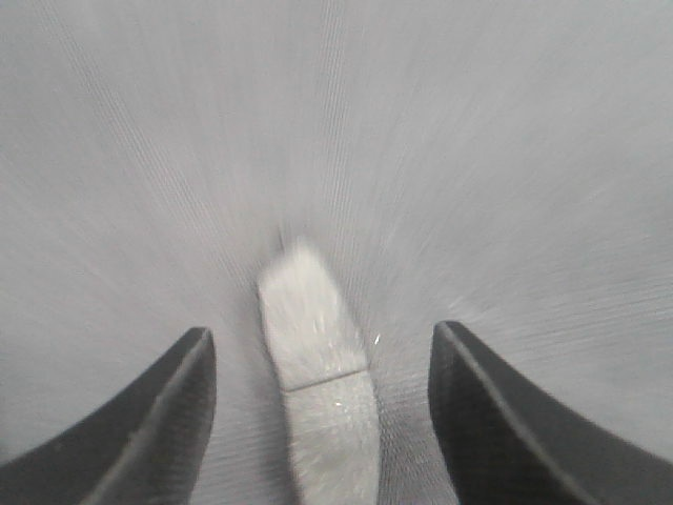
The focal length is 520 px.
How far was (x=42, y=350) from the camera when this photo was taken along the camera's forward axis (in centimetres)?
20.7

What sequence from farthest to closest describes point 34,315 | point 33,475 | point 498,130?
point 498,130 → point 34,315 → point 33,475

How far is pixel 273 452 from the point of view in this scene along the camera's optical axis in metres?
0.213

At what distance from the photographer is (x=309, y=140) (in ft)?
0.805

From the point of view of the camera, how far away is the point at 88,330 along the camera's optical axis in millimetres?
212

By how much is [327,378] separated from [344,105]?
5.04 inches

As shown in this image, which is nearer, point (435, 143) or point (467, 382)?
point (467, 382)

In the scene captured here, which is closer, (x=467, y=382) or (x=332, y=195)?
(x=467, y=382)

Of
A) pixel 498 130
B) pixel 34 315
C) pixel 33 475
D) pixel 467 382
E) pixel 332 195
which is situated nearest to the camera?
pixel 33 475

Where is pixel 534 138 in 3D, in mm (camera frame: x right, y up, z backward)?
(109, 48, -267)

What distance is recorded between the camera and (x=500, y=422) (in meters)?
0.084

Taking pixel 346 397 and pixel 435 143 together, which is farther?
pixel 435 143

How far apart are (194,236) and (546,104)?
0.191 metres

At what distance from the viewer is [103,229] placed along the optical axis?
0.725 ft

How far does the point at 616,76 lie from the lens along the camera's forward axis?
285 millimetres

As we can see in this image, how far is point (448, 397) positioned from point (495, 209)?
0.162 meters

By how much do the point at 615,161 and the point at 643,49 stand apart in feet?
0.242

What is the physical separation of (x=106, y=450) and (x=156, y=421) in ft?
0.033

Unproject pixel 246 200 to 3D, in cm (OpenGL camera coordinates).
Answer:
(-3.4, 1.4, -23.4)

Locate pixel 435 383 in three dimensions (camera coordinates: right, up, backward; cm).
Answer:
(2.6, -3.5, -12.1)

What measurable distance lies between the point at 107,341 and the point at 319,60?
0.160 m

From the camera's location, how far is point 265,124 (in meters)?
0.244

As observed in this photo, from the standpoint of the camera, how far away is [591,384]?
24.2 cm
